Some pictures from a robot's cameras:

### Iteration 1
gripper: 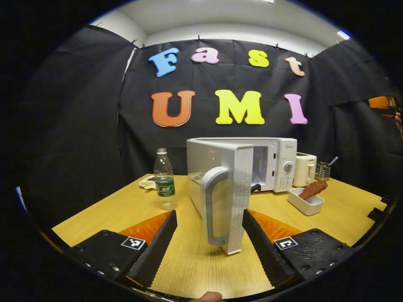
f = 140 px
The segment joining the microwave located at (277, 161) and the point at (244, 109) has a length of 585 millimetres.
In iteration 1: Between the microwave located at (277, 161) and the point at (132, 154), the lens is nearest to the microwave located at (277, 161).
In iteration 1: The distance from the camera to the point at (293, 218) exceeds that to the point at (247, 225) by 161 millimetres.

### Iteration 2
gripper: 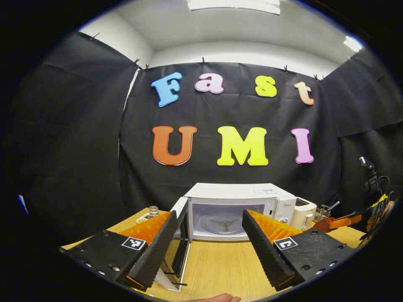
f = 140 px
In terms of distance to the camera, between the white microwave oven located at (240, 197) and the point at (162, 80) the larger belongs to the point at (162, 80).
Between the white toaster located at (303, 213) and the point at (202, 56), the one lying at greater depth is the point at (202, 56).

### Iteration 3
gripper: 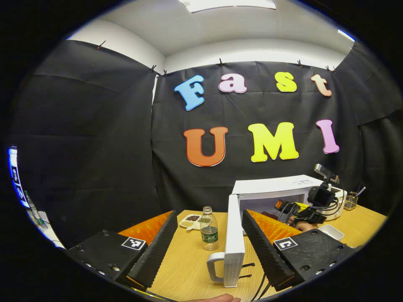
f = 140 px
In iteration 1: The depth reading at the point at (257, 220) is 101 millimetres.
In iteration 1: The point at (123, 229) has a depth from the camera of 255 millimetres.
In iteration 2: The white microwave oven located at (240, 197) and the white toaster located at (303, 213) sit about 304 millimetres from each other.
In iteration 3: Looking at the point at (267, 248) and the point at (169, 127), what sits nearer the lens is the point at (267, 248).
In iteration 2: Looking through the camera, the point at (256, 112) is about 884 millimetres away.
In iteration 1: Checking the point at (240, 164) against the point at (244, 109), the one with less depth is the point at (240, 164).
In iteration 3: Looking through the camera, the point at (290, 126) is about 798 millimetres away.
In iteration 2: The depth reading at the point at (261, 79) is 901 millimetres.
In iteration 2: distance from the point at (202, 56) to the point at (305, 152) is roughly 1404 millimetres
